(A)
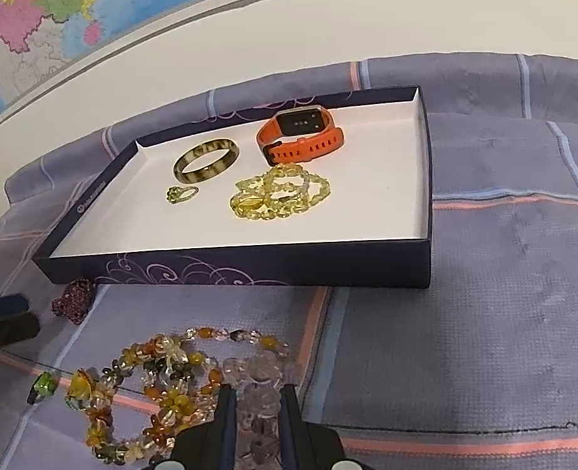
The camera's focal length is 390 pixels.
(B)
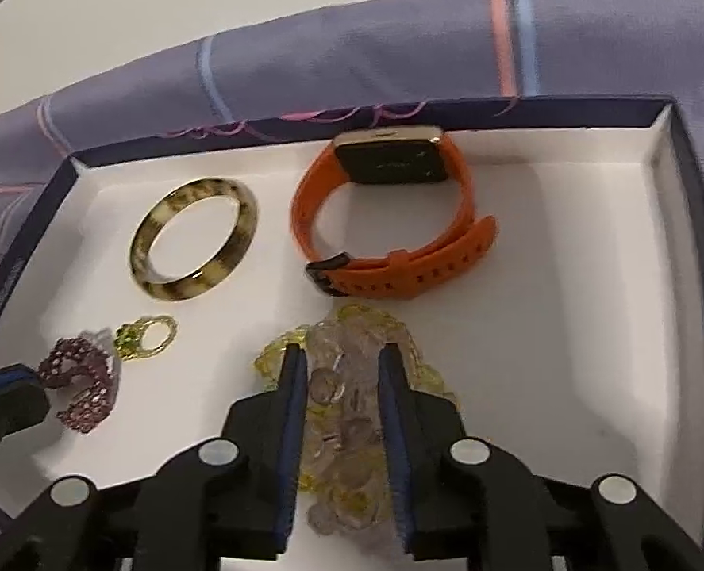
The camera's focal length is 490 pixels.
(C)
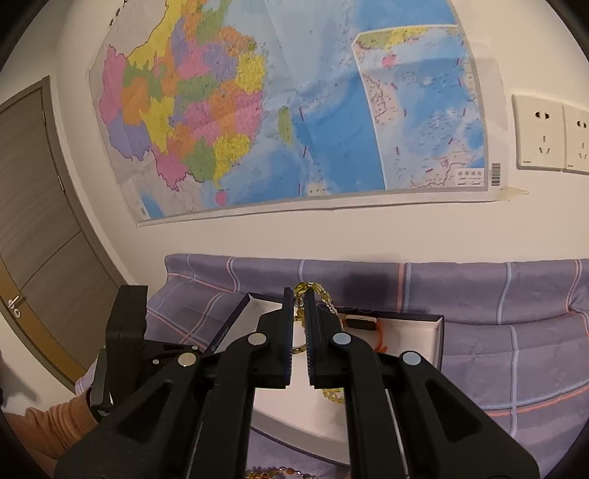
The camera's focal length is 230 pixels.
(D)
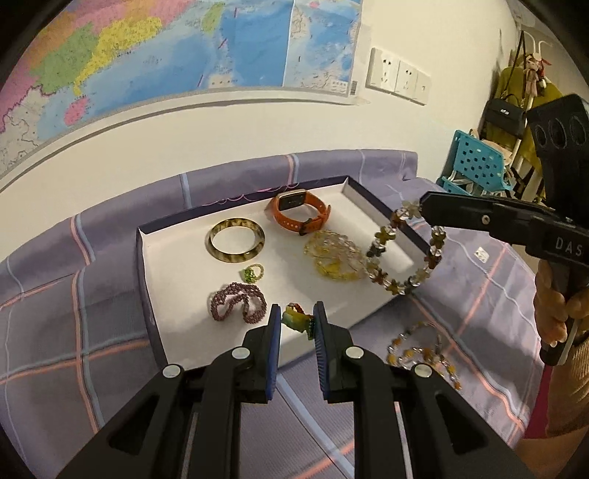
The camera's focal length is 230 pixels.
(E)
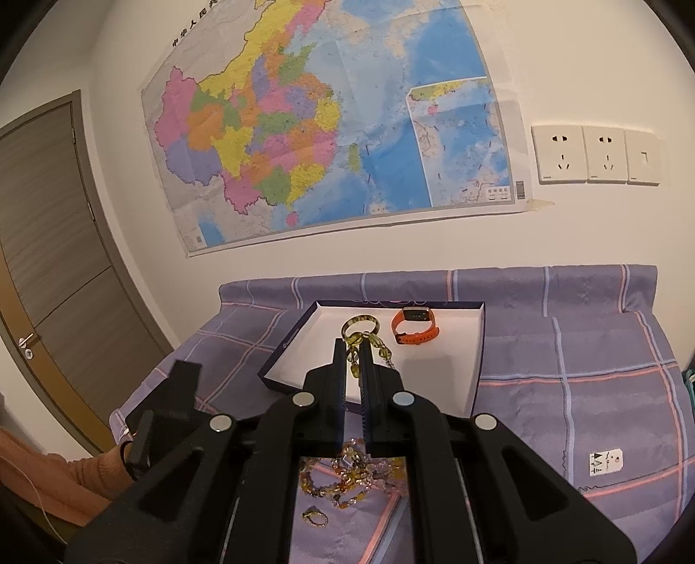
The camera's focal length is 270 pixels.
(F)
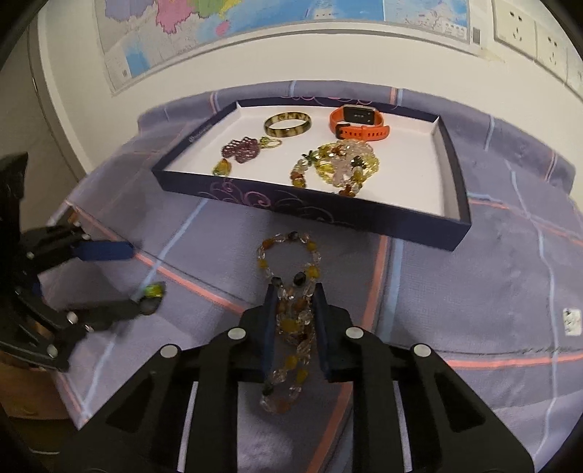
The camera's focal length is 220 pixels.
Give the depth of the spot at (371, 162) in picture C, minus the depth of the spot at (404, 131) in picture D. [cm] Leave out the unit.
-21.7
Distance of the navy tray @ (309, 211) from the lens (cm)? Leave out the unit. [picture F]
16.2
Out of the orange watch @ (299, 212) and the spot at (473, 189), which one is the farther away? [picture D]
spot at (473, 189)
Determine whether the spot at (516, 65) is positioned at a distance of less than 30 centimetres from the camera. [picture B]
Yes.
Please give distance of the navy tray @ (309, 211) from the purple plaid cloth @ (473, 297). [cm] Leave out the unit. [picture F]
13.4
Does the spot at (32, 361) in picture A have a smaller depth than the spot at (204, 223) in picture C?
Yes.
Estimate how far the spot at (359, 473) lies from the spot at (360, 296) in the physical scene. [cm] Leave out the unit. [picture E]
34.5
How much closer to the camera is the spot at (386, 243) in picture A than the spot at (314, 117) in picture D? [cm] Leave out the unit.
15.8
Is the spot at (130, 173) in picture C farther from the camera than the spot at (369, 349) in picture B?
Yes.
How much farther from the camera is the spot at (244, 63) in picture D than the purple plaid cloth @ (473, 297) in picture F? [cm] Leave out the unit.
9.9
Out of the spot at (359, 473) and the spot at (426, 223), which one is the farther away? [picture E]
spot at (426, 223)
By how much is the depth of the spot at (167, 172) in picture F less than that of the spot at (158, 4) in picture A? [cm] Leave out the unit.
17.5
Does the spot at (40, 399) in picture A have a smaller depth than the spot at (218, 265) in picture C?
Yes.
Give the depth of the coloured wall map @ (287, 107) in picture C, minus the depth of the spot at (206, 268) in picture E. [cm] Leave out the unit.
-54.0
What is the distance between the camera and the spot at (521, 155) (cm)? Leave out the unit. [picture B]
16.8
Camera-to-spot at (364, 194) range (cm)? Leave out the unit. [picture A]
24.8
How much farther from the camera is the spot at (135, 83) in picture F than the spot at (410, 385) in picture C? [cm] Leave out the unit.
35.7
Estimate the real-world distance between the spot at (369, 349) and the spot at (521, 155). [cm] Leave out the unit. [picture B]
9.2
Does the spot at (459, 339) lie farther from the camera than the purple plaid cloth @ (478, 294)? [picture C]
No.
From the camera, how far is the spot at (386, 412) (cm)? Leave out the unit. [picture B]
9.9
